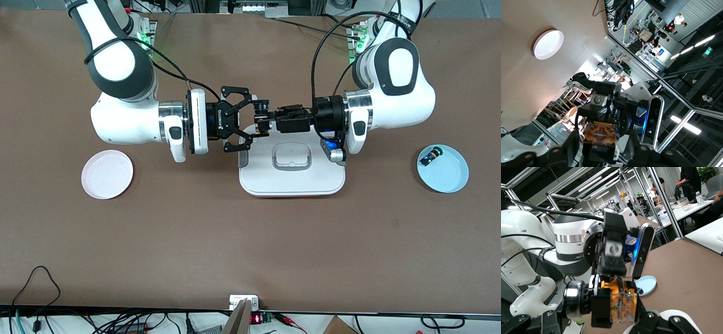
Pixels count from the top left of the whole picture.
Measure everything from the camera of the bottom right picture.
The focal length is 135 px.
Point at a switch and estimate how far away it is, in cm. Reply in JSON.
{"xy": [620, 304], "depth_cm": 11.6}
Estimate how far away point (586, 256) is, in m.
0.231
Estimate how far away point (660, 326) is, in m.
0.104
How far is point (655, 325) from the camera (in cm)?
10.1
